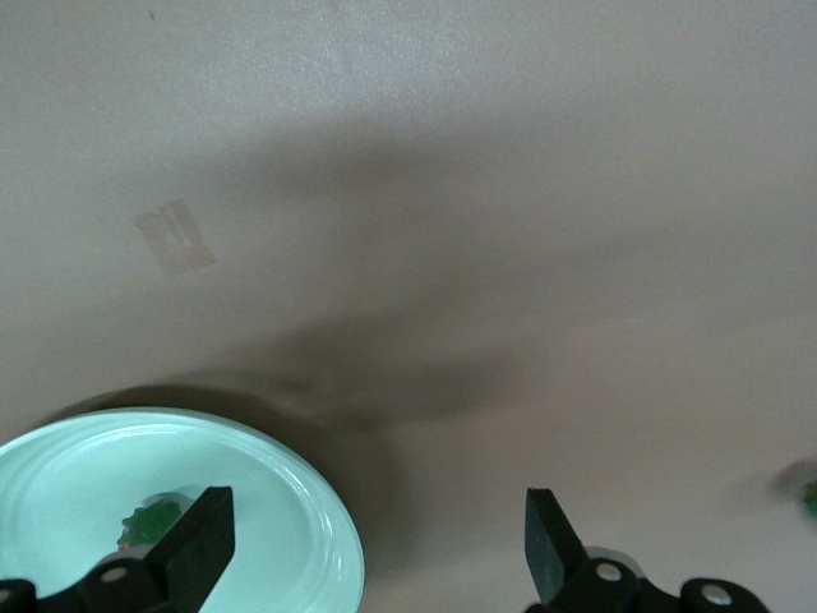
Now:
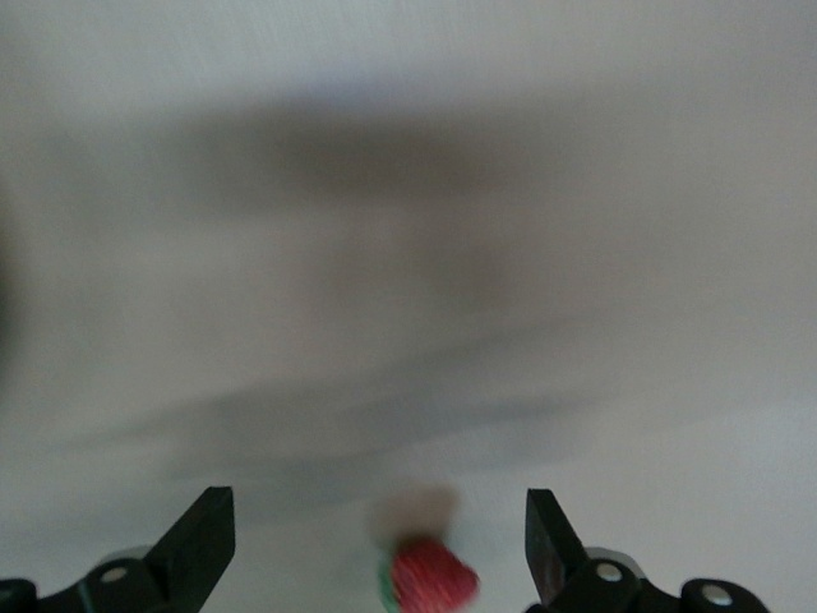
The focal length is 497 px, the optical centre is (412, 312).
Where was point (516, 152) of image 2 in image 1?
[617, 478]
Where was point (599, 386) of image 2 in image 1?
[662, 574]
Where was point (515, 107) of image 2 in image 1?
[617, 462]
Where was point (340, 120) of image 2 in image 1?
[535, 475]
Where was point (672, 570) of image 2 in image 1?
out of view
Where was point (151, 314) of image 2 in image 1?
[431, 562]
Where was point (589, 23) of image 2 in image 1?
[651, 428]
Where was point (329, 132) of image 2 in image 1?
[530, 480]
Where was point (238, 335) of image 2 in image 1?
[473, 567]
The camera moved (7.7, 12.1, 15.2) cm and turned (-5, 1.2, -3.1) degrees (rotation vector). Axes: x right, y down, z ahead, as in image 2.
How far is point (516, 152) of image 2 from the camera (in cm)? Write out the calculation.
Same point in image 1: (617, 478)
Lens distortion: small
With the camera's turn undone = (617, 478) rotated by (5, -1.2, 3.1) degrees = (592, 440)
Disparity in y = 440 - 152 = 288 px
Pixels from centre = 440 - 312 = 128 px
Depth = (focal length × move down - pixels from centre × move ahead) / disparity = (497 × 12.1 - 128 × 15.2) / 288 = (6013.7 - 1945.6) / 288 = 4068.1 / 288 = 14.1 cm
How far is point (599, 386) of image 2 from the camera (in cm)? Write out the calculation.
Same point in image 1: (662, 574)
Lens distortion: small
With the camera's turn undone = (662, 574) rotated by (5, -1.2, 3.1) degrees = (627, 531)
Disparity in y = 531 - 386 = 145 px
Pixels from centre = 531 - 312 = 219 px
Depth = (focal length × move down - pixels from centre × move ahead) / disparity = (497 × 12.1 - 219 × 15.2) / 145 = (6013.7 - 3328.8) / 145 = 2684.9 / 145 = 18.5 cm
